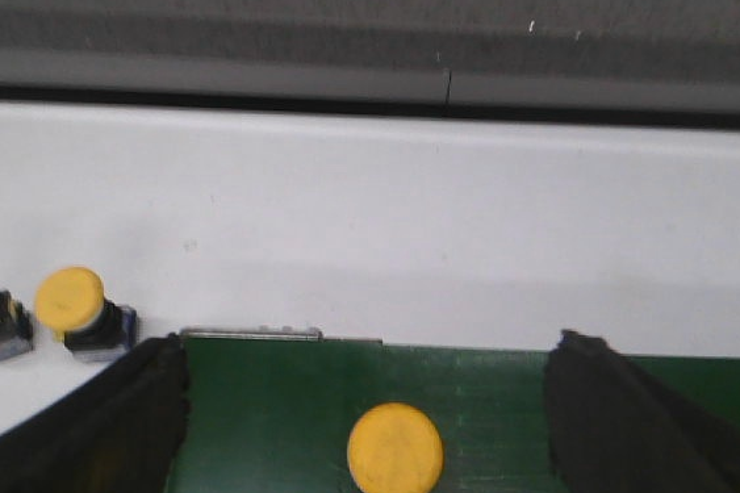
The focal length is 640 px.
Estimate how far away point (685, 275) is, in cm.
44.5
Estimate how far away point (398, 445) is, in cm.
27.7
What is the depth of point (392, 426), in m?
0.281
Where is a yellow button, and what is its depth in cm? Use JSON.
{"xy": [396, 448], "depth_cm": 27.6}
